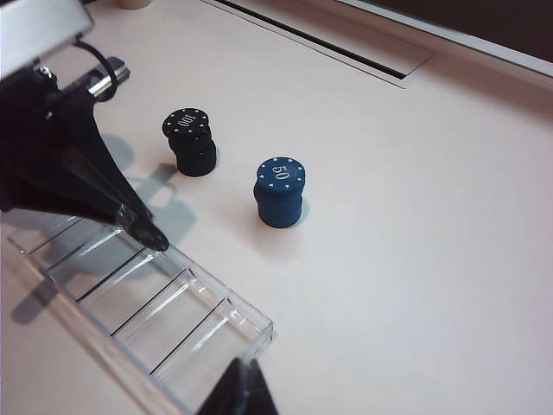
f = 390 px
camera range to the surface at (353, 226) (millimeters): 348
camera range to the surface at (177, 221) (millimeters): 349
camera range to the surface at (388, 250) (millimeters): 331
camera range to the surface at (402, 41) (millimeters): 574
